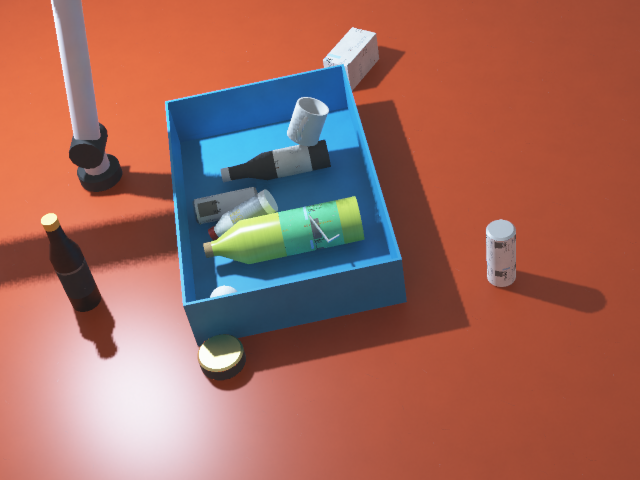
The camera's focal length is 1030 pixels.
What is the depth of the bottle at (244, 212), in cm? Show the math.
Actual size ≈ 15.3 cm
Opposite edges: (208, 231), (273, 199)
Apparent size = sqrt((273 - 208)^2 + (231 - 199)^2) = 72 px
Depth = focal length * actual size / apparent size = 1030 * 15.3 / 72 = 218.9 cm
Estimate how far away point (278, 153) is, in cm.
218.0
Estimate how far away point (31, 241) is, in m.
2.19
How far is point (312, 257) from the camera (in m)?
2.04
